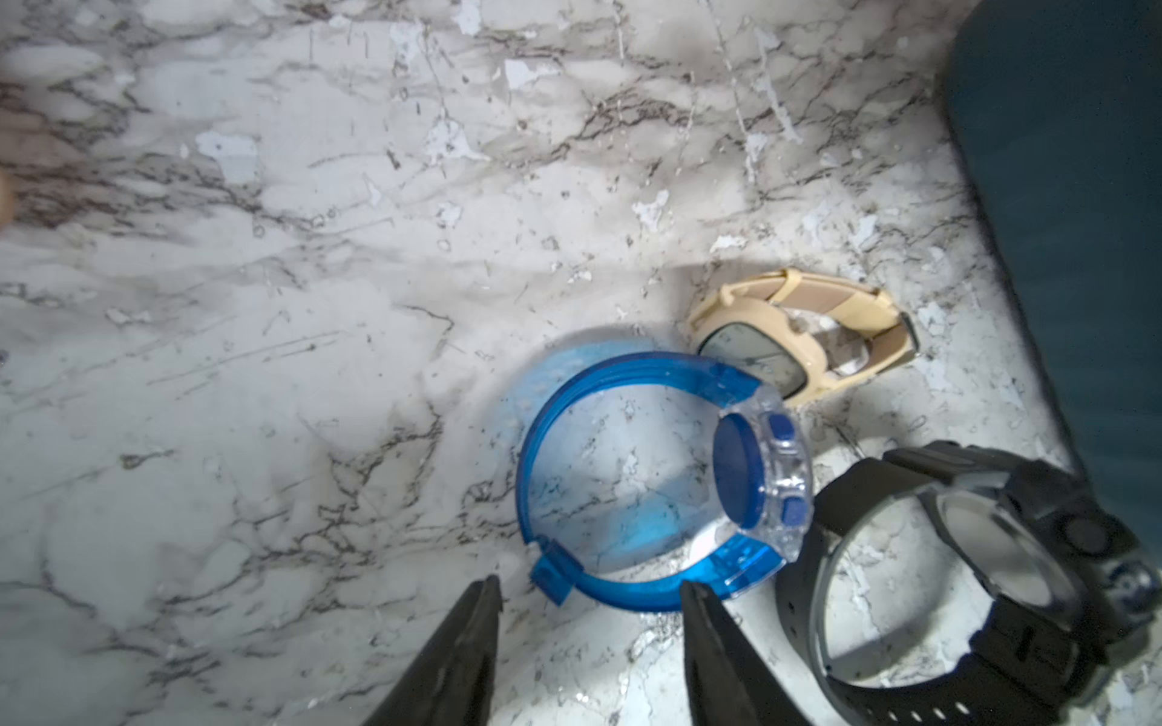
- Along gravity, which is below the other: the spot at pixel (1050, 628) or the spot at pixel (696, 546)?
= spot at pixel (696, 546)
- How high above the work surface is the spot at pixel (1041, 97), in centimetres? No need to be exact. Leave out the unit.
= 3
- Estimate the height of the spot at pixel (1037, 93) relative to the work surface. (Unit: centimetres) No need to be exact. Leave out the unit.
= 3
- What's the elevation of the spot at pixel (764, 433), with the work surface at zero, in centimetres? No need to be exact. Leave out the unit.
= 3
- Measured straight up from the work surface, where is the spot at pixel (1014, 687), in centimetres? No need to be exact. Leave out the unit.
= 2
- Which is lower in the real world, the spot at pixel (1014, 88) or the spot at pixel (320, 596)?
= spot at pixel (320, 596)
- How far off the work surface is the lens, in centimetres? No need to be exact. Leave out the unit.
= 12
